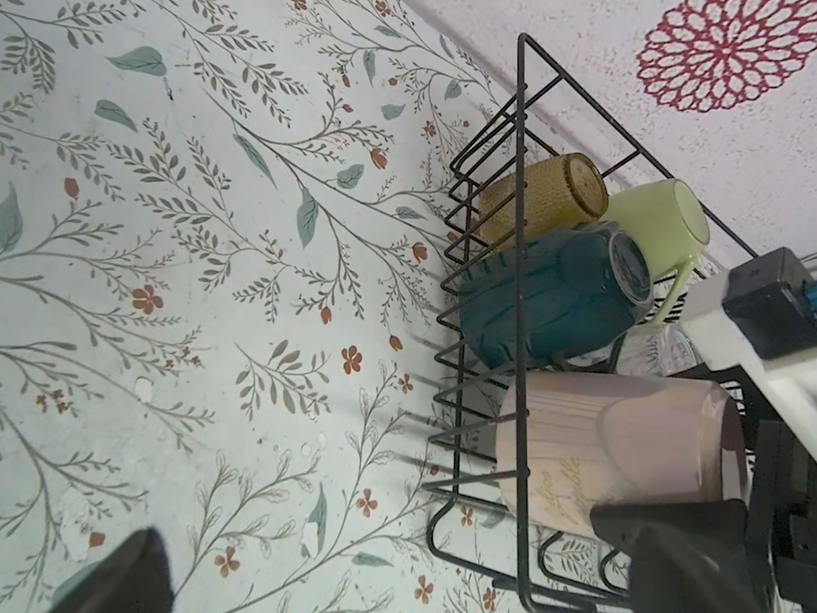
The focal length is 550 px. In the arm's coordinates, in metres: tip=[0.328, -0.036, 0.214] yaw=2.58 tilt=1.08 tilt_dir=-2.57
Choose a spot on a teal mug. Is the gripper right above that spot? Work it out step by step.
Teal mug: at (556, 302)
Where the gripper would land: (117, 545)
Gap right in the image ≈ 0.196 m
Gap up in the image ≈ 0.121 m
Image right, in the arm's axes = (cos(yaw), sin(yaw)) = (cos(2.58), sin(2.58)) = (-0.846, 0.533)
Image up, in the arm's axes = (-sin(yaw), cos(yaw)) = (-0.533, -0.846)
Move = gap right × image right + gap up × image up = 0.196 × (-0.846, 0.533) + 0.121 × (-0.533, -0.846) = (-0.230, 0.002) m
New position = tip + move = (0.328, -0.036) + (-0.230, 0.002) = (0.098, -0.034) m
Length of the move = √((-0.230)² + 0.002²) = 0.230 m
Lined up (within 0.02 m)? 0.230 ≥ 0.02, so no
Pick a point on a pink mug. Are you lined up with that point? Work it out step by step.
Pink mug: at (604, 446)
Where the gripper would land: (117, 545)
Gap right in the image ≈ 0.180 m
Gap up in the image ≈ 0.037 m
Image right, in the arm's axes = (cos(yaw), sin(yaw)) = (cos(2.58), sin(2.58)) = (-0.846, 0.533)
Image up, in the arm's axes = (-sin(yaw), cos(yaw)) = (-0.533, -0.846)
Move = gap right × image right + gap up × image up = 0.180 × (-0.846, 0.533) + 0.037 × (-0.533, -0.846) = (-0.172, 0.065) m
New position = tip + move = (0.328, -0.036) + (-0.172, 0.065) = (0.156, 0.029) m
Length of the move = √((-0.172)² + 0.065²) = 0.184 m
Lined up (within 0.02 m)? 0.184 ≥ 0.02, so no
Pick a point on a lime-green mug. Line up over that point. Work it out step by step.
Lime-green mug: at (662, 219)
Where the gripper would land: (117, 545)
Gap right in the image ≈ 0.327 m
Gap up in the image ≈ 0.212 m
Image right, in the arm's axes = (cos(yaw), sin(yaw)) = (cos(2.58), sin(2.58)) = (-0.846, 0.533)
Image up, in the arm's axes = (-sin(yaw), cos(yaw)) = (-0.533, -0.846)
Move = gap right × image right + gap up × image up = 0.327 × (-0.846, 0.533) + 0.212 × (-0.533, -0.846) = (-0.390, -0.005) m
New position = tip + move = (0.328, -0.036) + (-0.390, -0.005) = (-0.062, -0.041) m
Length of the move = √((-0.390)² + (-0.005)²) = 0.390 m
Lined up already (within 0.02 m)? 0.390 ≥ 0.02, so no
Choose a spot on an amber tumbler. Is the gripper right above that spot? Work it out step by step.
Amber tumbler: at (541, 195)
Where the gripper would land: (117, 545)
Gap right in the image ≈ 0.219 m
Gap up in the image ≈ 0.208 m
Image right, in the arm's axes = (cos(yaw), sin(yaw)) = (cos(2.58), sin(2.58)) = (-0.846, 0.533)
Image up, in the arm's axes = (-sin(yaw), cos(yaw)) = (-0.533, -0.846)
Move = gap right × image right + gap up × image up = 0.219 × (-0.846, 0.533) + 0.208 × (-0.533, -0.846) = (-0.296, -0.059) m
New position = tip + move = (0.328, -0.036) + (-0.296, -0.059) = (0.032, -0.095) m
Length of the move = √((-0.296)² + (-0.059)²) = 0.302 m
Lined up (within 0.02 m)? 0.302 ≥ 0.02, so no
